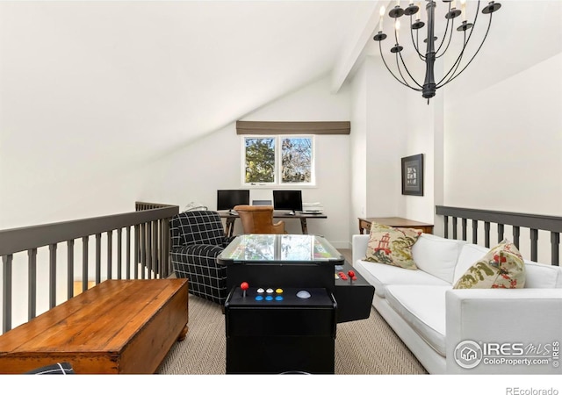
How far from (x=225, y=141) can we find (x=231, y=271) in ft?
13.1

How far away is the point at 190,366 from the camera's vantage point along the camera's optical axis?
1.72m

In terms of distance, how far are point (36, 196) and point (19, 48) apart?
1769mm

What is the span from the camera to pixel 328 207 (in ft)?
17.0

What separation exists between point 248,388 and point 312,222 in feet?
14.7

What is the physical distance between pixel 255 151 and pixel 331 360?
433 cm

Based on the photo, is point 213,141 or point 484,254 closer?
point 484,254

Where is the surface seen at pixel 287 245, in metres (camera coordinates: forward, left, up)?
(1.89, -0.04, -0.33)

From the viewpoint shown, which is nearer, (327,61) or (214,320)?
(214,320)

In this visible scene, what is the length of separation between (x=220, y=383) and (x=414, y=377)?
21.3 inches

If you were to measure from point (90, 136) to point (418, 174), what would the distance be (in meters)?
3.83

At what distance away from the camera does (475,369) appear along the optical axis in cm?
125

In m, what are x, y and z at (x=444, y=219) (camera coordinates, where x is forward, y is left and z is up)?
(3.40, -2.00, -0.26)

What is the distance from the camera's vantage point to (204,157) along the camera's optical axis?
202 inches

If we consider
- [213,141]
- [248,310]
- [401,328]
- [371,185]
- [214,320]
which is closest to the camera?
[248,310]

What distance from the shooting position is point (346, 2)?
2.94m

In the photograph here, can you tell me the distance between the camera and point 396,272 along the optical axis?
2.44 metres

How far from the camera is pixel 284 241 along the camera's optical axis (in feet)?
6.57

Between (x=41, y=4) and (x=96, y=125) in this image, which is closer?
(x=41, y=4)

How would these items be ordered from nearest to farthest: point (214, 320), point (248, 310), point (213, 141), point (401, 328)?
1. point (248, 310)
2. point (401, 328)
3. point (214, 320)
4. point (213, 141)

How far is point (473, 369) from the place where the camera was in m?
1.25

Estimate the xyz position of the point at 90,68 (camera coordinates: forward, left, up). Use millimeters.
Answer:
(1979, 1355, 917)

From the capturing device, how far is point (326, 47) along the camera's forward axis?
384 centimetres
